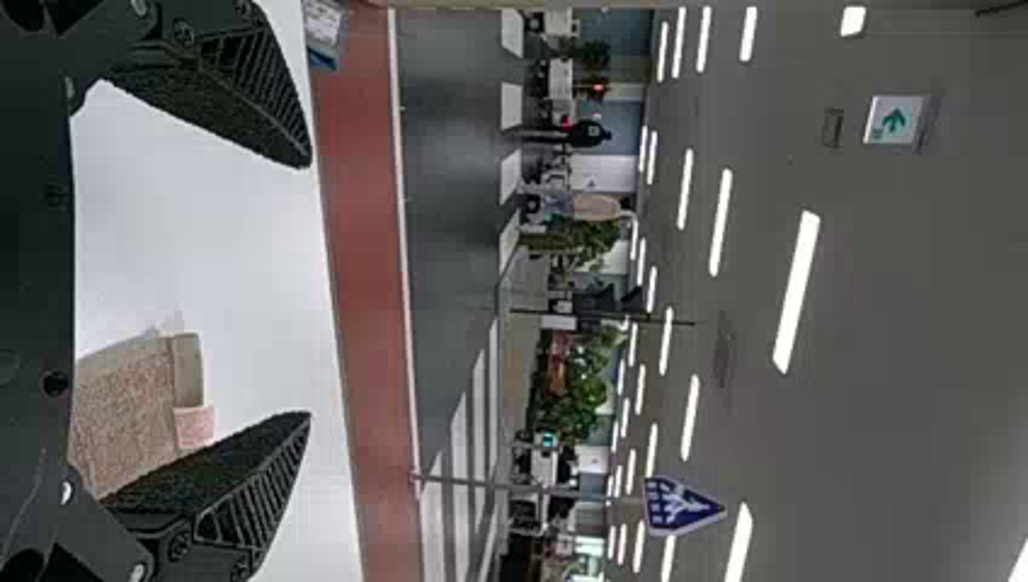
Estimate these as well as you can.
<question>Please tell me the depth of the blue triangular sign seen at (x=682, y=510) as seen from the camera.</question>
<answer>3.141 m</answer>
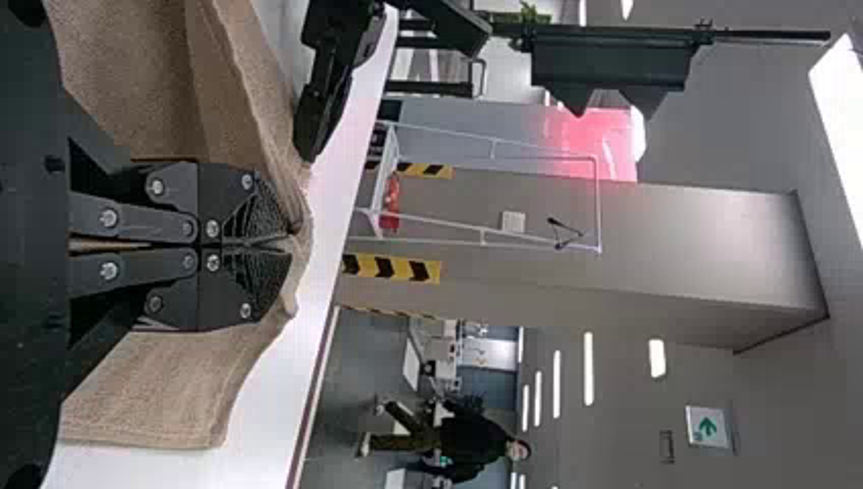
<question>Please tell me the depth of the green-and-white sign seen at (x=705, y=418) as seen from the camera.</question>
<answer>2.770 m</answer>
